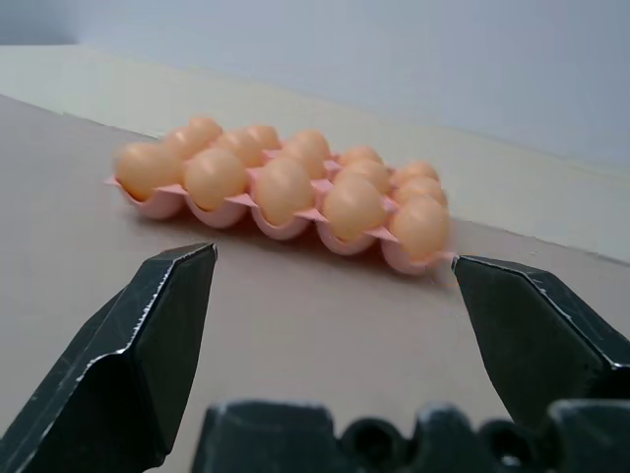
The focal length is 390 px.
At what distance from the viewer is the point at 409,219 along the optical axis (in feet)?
0.83

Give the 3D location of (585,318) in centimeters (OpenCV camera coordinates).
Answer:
(4.6, 1.4, 6.4)

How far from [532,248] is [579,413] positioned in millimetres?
318

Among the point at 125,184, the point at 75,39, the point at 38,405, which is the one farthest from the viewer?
the point at 75,39

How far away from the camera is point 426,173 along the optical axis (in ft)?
1.06

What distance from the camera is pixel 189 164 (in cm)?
27.5

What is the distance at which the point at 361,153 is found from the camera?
1.081ft

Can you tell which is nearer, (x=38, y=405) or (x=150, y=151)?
(x=38, y=405)

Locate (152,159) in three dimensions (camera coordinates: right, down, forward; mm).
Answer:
(-107, -52, 263)

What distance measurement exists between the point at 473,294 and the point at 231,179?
0.20 metres

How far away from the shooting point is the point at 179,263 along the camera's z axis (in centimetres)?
7.5

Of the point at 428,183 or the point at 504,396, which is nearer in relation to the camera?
the point at 504,396

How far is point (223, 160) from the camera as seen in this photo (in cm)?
27.0

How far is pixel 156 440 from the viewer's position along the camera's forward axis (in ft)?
0.21

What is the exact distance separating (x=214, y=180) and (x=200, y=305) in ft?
0.59

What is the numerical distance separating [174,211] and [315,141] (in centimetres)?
13.1

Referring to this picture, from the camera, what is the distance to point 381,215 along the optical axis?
9.88 inches

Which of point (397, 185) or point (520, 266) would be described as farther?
point (397, 185)

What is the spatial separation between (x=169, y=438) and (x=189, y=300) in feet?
0.08

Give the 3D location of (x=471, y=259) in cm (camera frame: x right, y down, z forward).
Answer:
(3.9, 0.6, 9.4)

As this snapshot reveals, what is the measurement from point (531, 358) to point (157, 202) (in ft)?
0.79

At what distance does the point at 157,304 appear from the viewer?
6.4cm

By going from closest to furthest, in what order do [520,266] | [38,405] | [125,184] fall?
[38,405]
[520,266]
[125,184]
